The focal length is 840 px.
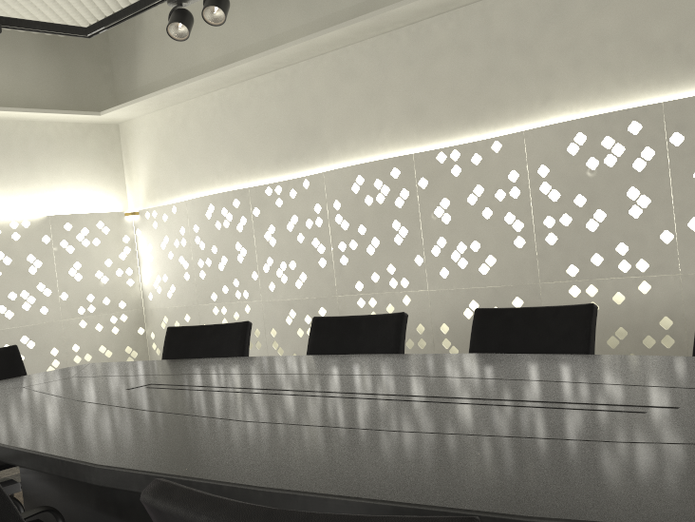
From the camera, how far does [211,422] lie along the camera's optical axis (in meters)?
1.78

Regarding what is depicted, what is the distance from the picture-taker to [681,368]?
1.81 meters

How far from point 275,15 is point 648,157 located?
7.41ft

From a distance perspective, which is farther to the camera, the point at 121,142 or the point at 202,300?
the point at 121,142

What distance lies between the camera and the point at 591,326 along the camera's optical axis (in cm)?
242

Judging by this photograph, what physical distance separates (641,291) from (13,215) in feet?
12.2

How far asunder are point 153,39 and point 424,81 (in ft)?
7.24

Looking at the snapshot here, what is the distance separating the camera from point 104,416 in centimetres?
200

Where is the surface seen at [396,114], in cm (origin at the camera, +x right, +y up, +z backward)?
(24, 71, -413)

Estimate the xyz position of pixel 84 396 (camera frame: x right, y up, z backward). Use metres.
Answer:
(-0.75, -0.39, -2.40)

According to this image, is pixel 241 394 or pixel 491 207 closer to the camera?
pixel 241 394

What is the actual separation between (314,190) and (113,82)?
82.3 inches

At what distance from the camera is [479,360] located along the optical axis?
2.24 m

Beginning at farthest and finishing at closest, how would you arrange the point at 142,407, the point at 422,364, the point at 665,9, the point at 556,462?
the point at 665,9 → the point at 422,364 → the point at 142,407 → the point at 556,462

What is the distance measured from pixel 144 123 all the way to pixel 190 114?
488 millimetres

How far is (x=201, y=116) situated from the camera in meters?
5.14

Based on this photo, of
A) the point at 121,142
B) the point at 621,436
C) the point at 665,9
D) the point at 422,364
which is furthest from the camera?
the point at 121,142

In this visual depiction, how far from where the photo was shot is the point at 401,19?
391cm

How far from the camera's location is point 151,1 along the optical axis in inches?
134

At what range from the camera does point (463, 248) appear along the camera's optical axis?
155 inches

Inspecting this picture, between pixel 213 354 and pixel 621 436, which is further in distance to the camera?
pixel 213 354

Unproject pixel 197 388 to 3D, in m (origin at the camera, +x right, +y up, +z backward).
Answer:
(-0.41, -0.35, -2.32)

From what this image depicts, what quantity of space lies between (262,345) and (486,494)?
382cm
